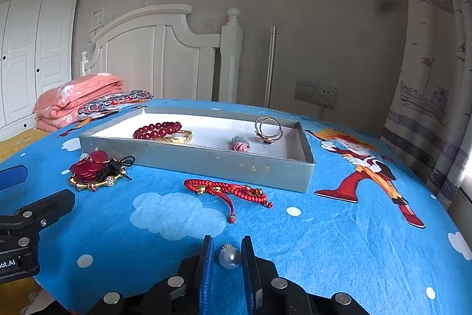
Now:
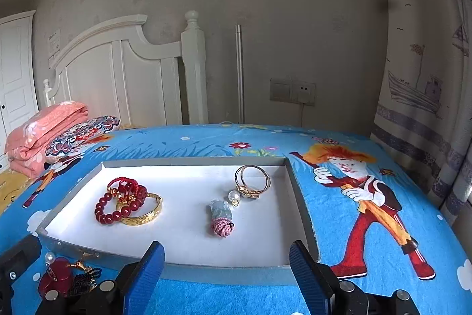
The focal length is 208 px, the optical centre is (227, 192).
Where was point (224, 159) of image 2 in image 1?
[248, 116]
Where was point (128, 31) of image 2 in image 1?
[173, 18]
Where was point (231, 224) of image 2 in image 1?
[248, 147]
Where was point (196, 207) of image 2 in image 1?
[220, 140]
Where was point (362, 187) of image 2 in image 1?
[362, 159]
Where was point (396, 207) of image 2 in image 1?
[391, 177]
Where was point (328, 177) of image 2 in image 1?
[333, 147]
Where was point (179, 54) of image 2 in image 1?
[218, 45]
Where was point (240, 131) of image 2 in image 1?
[263, 111]
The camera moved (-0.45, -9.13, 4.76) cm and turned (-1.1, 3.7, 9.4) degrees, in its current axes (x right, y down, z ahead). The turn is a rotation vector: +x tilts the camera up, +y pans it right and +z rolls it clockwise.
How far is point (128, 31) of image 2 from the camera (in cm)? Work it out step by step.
Same point in image 1: (173, 18)
Lens distortion: too large to triangulate
Estimated depth ≈ 68.6 cm
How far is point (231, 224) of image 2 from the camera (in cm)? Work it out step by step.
Same point in image 1: (248, 147)
Lens distortion: small
With the camera's turn undone = (248, 147) rotated by (1.1, -3.7, -9.4) degrees = (227, 141)
Parallax in y = 141 − 224 = -83 px
Pixels from centre = 141 − 192 = -51 px
Depth = (focal length × move down − pixels from centre × move ahead) / parallax = (208 × (-9.13) − (-51) × 4.76) / (-83) = (-1899.04 − (-242.76)) / (-83) = -1656.28 / (-83) = 20.0 cm
